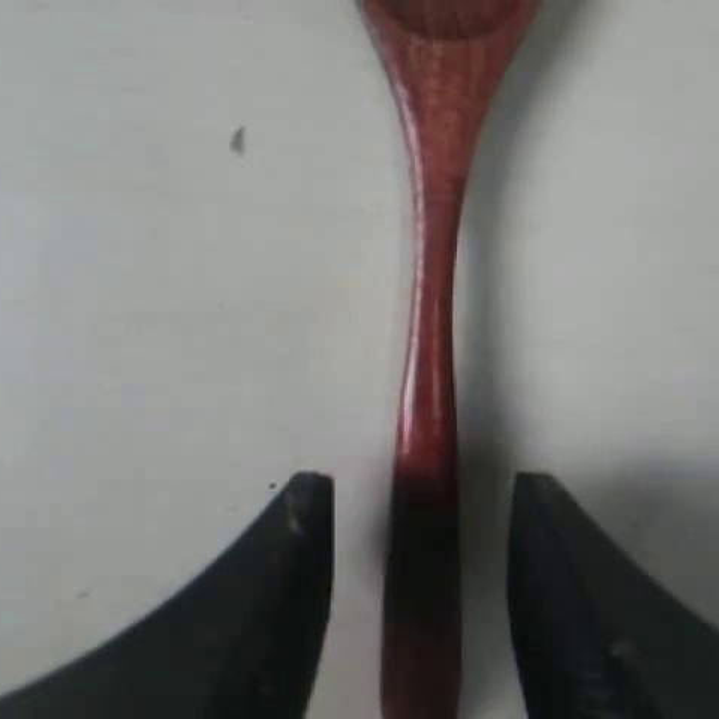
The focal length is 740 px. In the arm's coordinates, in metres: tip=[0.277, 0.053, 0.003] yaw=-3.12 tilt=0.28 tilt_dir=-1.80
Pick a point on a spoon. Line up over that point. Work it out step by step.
Spoon: at (448, 51)
Spot straight below the gripper: (423, 506)
Gap right in the image: about 0.003 m
Gap up in the image: about 0.078 m
Image right, in the arm's axes = (cos(yaw), sin(yaw)) = (cos(-3.12), sin(-3.12)) = (-1.000, -0.022)
Image up, in the arm's axes = (-sin(yaw), cos(yaw)) = (0.022, -1.000)
Move = gap right * image right + gap up * image up = 0.003 * (-1.000, -0.022) + 0.078 * (0.022, -1.000) = (-0.001, -0.078) m
New position = tip + move = (0.277, 0.053) + (-0.001, -0.078) = (0.276, -0.025) m
Distance to move = sqrt((-0.001)^2 + (-0.078)^2) = 0.078 m
Lined up already (within 0.02 m)? 0.078 >= 0.02, so no
